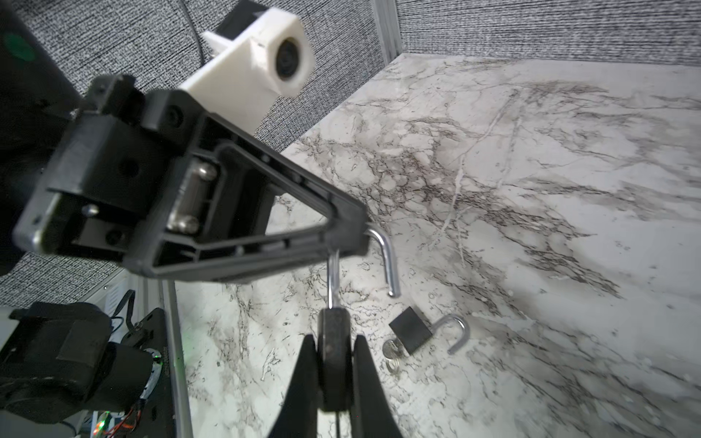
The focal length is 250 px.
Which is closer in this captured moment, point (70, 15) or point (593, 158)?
point (593, 158)

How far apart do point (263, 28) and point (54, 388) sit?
34.7 cm

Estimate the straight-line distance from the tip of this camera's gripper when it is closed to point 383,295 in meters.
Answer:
0.193

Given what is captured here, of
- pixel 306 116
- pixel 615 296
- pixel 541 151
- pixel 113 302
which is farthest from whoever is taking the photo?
pixel 306 116

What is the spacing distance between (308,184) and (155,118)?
0.194ft

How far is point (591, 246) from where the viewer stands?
0.750 ft

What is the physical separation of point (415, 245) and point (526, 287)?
11.2cm

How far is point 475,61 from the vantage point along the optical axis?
1.607 ft

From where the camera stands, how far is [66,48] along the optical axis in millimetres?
379

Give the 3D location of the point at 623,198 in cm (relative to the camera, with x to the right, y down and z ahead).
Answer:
(28.2, -1.0, 24.3)

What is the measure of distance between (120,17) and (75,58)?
0.093 m

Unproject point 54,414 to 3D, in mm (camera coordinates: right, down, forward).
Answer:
(-275, 185, 236)

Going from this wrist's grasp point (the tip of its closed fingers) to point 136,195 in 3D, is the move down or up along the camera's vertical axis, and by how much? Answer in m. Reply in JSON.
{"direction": "up", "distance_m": 0.056}

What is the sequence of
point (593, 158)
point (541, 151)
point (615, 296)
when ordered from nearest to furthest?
point (615, 296)
point (593, 158)
point (541, 151)

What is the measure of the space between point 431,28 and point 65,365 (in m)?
0.800

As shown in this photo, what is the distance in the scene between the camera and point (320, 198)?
0.099 meters

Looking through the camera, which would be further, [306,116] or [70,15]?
[306,116]

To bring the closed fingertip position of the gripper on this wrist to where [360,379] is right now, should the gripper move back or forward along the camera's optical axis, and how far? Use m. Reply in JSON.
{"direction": "back", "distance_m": 0.024}

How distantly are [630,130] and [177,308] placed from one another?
655 mm

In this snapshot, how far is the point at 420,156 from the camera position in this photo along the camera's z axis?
388mm

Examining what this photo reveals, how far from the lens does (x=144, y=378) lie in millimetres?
299

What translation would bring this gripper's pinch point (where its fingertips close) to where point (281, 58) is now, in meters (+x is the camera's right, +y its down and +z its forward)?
(-0.032, -0.130, 0.042)

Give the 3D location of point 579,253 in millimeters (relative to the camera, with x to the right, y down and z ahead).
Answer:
(224, 38, 229)

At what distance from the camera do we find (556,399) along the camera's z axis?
0.592ft

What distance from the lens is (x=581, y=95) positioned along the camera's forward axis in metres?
0.339

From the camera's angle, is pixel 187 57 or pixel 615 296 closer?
pixel 615 296

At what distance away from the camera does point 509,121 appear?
0.359m
